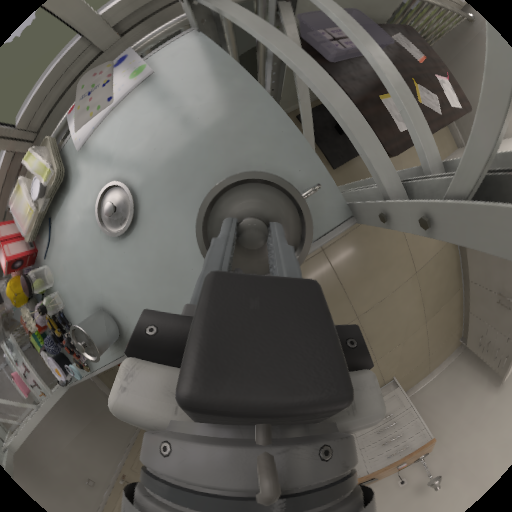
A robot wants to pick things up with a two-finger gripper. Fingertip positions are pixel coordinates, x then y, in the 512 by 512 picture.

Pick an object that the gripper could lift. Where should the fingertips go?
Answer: [[75, 321], [103, 358]]

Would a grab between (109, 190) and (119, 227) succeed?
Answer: Yes

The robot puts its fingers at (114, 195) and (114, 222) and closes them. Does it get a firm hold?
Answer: Yes

